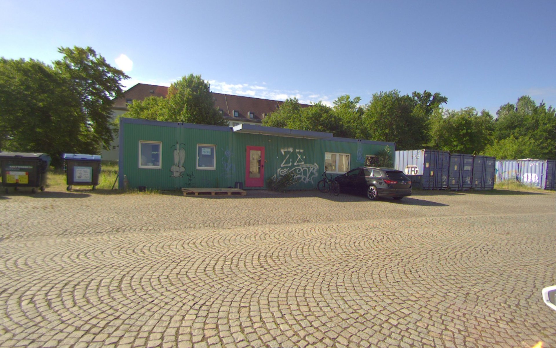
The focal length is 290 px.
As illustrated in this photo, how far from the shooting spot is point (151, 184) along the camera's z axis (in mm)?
12609

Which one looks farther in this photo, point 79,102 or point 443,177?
point 79,102

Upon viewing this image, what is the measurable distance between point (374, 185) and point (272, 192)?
4.57 m

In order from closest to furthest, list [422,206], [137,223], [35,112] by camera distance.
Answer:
[137,223]
[422,206]
[35,112]

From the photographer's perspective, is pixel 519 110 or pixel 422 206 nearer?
pixel 422 206

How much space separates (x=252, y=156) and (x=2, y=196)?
1171 cm

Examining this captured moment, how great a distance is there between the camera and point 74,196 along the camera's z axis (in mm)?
9453

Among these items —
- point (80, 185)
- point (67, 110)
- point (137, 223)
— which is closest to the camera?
point (137, 223)

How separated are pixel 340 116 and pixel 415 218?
103ft

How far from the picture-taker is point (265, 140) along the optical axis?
1484 cm

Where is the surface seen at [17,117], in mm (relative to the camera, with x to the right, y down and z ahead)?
(-25630, -5490, 27780)

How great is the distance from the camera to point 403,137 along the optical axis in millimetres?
43451

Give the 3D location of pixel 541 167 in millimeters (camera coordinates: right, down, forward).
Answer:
(23119, -765, 25198)

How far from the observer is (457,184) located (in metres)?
20.8

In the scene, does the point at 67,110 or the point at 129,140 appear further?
the point at 67,110

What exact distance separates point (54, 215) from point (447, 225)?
9.58m

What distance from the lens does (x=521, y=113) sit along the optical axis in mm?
62370

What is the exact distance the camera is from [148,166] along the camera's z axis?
41.2ft

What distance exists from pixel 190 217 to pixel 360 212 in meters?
5.10

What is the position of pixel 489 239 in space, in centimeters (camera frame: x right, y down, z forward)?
(430, 126, 587)

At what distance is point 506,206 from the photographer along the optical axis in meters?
12.0

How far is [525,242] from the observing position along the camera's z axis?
5.77m

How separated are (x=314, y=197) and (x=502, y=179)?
81.2 feet
